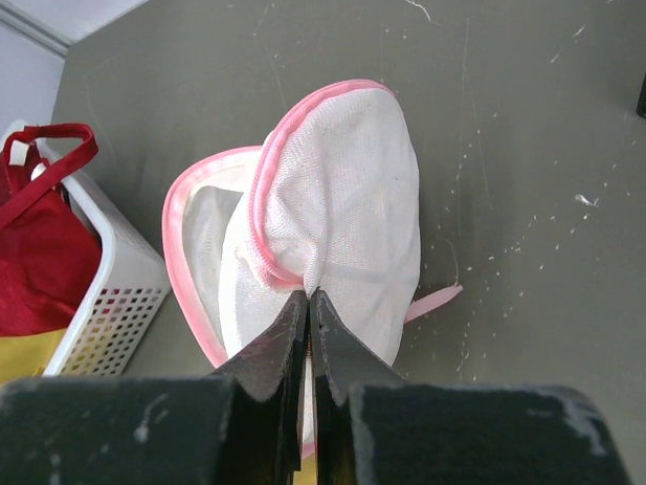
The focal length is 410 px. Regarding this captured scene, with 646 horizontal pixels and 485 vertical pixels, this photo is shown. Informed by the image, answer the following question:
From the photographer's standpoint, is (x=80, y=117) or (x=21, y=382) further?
(x=80, y=117)

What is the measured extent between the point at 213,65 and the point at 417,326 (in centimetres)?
39.8

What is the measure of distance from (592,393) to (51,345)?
1.502ft

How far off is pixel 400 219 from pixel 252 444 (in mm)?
169

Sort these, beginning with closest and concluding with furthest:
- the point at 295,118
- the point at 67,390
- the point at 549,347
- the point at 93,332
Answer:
the point at 67,390, the point at 295,118, the point at 549,347, the point at 93,332

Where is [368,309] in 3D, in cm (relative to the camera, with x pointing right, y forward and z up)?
(2.0, 18.2, -3.0)

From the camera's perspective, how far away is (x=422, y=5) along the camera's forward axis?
0.357m

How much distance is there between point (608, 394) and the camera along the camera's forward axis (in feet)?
0.751

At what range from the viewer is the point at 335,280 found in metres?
0.164

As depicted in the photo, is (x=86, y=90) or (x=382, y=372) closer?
(x=382, y=372)

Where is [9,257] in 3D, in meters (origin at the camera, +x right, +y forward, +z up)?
(-0.286, 0.368, -0.013)

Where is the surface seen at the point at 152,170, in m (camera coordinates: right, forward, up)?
(-0.215, 0.514, 0.091)

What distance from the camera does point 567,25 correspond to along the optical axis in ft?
0.945

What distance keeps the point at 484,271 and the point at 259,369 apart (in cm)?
23.5

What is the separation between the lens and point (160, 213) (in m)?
0.483

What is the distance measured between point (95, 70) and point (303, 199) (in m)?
0.686

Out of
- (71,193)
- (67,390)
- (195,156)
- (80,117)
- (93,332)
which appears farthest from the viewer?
(80,117)

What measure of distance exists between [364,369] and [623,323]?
225mm

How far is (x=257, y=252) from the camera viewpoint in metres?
0.147

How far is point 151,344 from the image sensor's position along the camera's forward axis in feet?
1.436

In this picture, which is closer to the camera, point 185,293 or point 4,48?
point 185,293

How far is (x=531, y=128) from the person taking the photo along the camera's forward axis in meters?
0.285

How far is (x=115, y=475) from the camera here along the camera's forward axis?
2.9 cm
